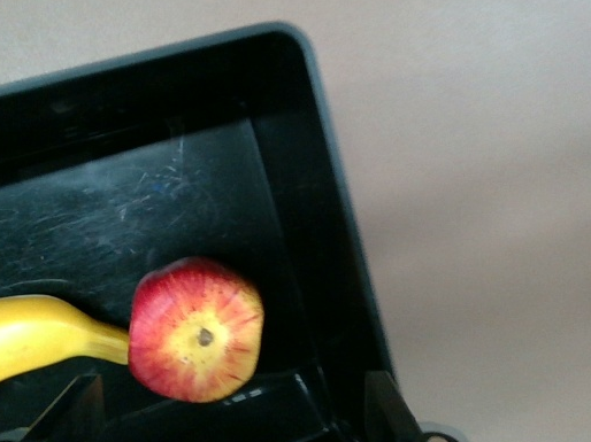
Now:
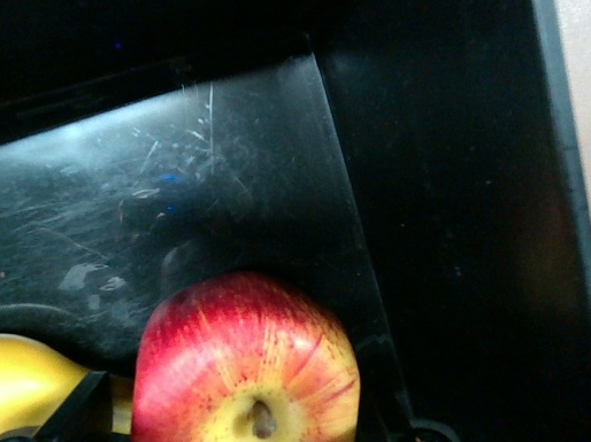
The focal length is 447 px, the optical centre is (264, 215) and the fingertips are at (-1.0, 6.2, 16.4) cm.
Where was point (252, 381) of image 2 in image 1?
[198, 311]
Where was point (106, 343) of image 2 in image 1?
[108, 305]
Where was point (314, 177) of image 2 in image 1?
[249, 196]
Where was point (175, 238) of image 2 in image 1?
[156, 235]
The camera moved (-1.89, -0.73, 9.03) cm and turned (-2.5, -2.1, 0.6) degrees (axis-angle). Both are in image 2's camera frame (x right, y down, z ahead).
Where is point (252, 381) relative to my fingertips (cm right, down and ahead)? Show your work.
Same point in image 1: (198, 311)
Lens distortion: small
With the camera's turn undone = (198, 311) rotated by (2.5, 2.1, -0.6) degrees = (216, 291)
Parallax in y = 291 - 381 = -90 px
Pixels from centre = 291 - 215 = 76 px
Depth = (focal length × move down - pixels from centre × move ahead) / parallax = (447 × (-0.73) - 76 × 9.03) / (-90) = (-326.31 - 686.28) / (-90) = -1012.59 / (-90) = 11.3 cm
Right of the camera = (x - centre x) × depth / focal length = (252 - 264) × 11.3 / 447 = -0.3 cm
Down from the camera = (y - centre y) × depth / focal length = (381 - 215) × 11.3 / 447 = 4.2 cm
Offset = (right, down, depth) - fingertips = (-0.3, 4.2, 11.3) - (-1.0, 6.2, 16.4) = (0.7, -2.0, -5.1) cm
Between the fingers? no
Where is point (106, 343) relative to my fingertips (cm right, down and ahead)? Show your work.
Same point in image 1: (108, 305)
Lens distortion: small
With the camera's turn undone = (108, 305) rotated by (2.5, 2.1, -0.6) degrees = (128, 285)
Parallax in y = 285 - 343 = -58 px
Pixels from centre = 285 - 215 = 70 px
Depth = (focal length × move down - pixels from centre × move ahead) / parallax = (447 × (-0.73) - 70 × 9.03) / (-58) = (-326.31 - 632.1) / (-58) = -958.41 / (-58) = 16.5 cm
Right of the camera = (x - centre x) × depth / focal length = (106 - 264) × 16.5 / 447 = -5.8 cm
Down from the camera = (y - centre y) × depth / focal length = (343 - 215) × 16.5 / 447 = 4.7 cm
Offset = (right, down, depth) - fingertips = (-5.8, 4.7, 16.5) - (-1.0, 6.2, 16.4) = (-4.8, -1.5, 0.1) cm
Between the fingers? maybe
